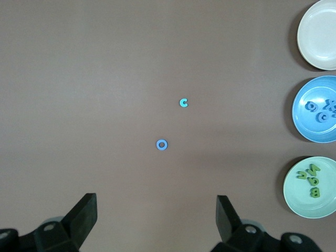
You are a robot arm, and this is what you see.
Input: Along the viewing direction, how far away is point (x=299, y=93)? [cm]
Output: I'd estimate 60.2 cm.
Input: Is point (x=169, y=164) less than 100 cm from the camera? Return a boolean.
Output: true
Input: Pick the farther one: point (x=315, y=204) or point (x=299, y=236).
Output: That would be point (x=315, y=204).
